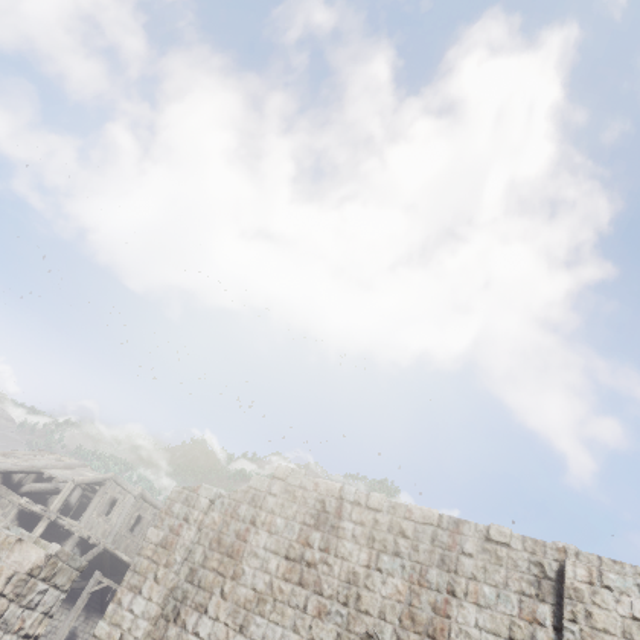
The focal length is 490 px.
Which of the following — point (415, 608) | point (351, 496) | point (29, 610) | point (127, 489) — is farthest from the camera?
point (127, 489)

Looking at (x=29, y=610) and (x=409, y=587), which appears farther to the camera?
(x=29, y=610)

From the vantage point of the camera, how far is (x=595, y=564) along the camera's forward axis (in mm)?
10295

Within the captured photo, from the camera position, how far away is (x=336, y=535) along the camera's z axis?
39.8ft

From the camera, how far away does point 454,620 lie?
10292mm

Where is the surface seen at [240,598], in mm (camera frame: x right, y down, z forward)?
(-1860, 6423, 11816)

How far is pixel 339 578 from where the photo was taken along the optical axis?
37.7ft

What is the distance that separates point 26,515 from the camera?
26.5 m

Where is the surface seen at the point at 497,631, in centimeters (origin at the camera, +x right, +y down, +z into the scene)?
(343, 601, 998)

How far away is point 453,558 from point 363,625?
2.34 metres

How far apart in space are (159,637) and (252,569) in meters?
2.48

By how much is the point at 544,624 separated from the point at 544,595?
19.8 inches

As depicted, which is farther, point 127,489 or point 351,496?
point 127,489

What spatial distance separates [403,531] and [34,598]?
10.6m

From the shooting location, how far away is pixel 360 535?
39.2 feet

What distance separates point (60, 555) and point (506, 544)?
12289 mm

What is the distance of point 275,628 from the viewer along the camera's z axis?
11215mm

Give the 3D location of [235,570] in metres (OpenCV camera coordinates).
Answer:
(-2.04, 6.02, 12.24)

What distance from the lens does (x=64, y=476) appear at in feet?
86.3

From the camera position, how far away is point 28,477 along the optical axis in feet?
102

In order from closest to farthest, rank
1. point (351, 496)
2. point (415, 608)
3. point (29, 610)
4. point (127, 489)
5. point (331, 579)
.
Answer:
point (415, 608)
point (331, 579)
point (351, 496)
point (29, 610)
point (127, 489)

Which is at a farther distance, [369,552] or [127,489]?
[127,489]

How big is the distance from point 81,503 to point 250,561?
98.0 feet
